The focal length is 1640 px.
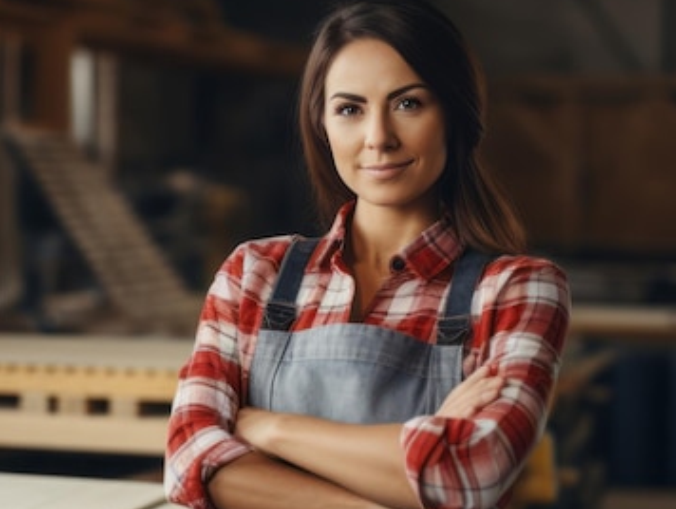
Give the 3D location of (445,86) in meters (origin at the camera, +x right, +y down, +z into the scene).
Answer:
(0.17, -0.27, 2.64)

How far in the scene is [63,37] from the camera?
9.67 meters

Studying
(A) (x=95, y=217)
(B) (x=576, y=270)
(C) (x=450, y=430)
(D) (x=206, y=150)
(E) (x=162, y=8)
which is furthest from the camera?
(D) (x=206, y=150)

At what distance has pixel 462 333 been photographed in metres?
2.58

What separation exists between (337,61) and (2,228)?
677 cm

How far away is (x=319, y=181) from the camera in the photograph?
2.87 metres

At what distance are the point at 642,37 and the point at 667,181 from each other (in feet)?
5.64

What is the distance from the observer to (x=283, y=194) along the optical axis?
1739 cm

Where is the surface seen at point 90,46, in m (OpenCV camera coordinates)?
(-1.70, -1.43, 11.28)

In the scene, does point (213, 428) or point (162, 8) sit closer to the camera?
point (213, 428)

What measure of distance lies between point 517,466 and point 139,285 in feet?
21.6

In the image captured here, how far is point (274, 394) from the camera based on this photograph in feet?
8.65

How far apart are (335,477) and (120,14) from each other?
7.82 m

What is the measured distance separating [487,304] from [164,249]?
9259 millimetres

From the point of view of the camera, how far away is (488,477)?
239 centimetres

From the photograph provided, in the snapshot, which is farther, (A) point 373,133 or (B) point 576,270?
(B) point 576,270

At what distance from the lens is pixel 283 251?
2770 mm

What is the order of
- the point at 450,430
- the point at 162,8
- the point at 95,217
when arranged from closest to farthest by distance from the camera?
the point at 450,430 < the point at 95,217 < the point at 162,8

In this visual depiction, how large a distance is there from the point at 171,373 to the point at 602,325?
289 inches

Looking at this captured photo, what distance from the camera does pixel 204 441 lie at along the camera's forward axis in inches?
101

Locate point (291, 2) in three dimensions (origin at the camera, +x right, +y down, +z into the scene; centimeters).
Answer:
(-51, -272, 1791)

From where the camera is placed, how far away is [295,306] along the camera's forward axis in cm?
269
